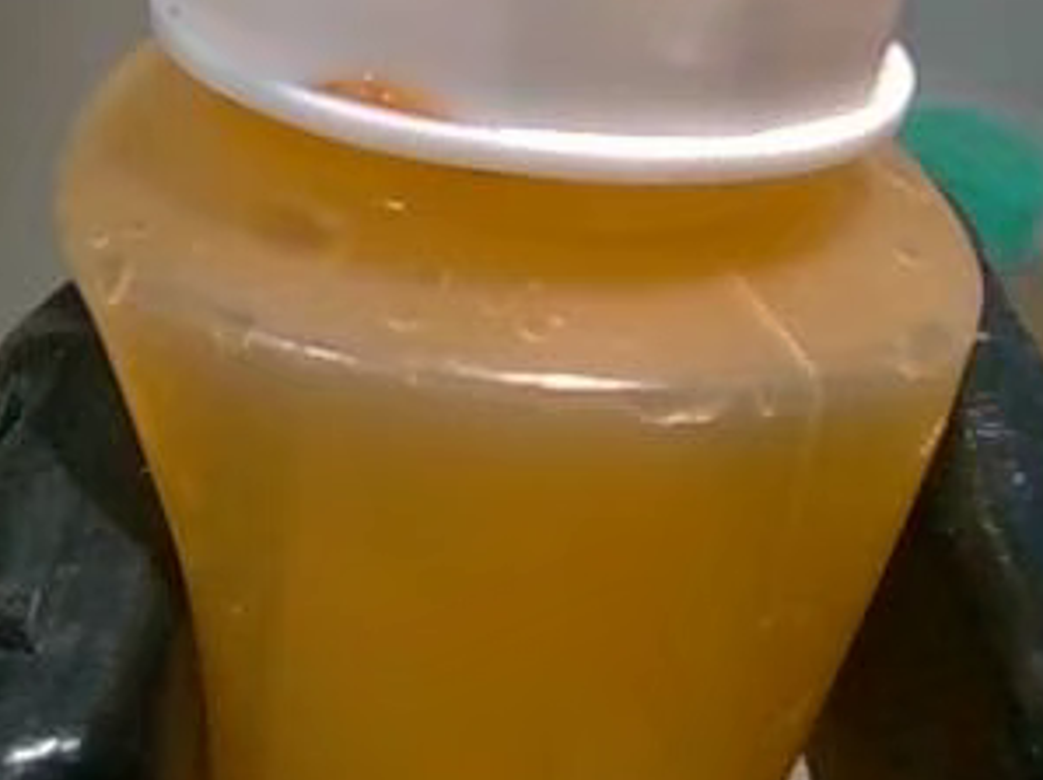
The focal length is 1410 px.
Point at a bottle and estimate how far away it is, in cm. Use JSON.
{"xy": [523, 274], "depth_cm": 5.8}
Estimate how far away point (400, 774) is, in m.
0.07
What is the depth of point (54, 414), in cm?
6.5
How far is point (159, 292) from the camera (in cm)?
6.1
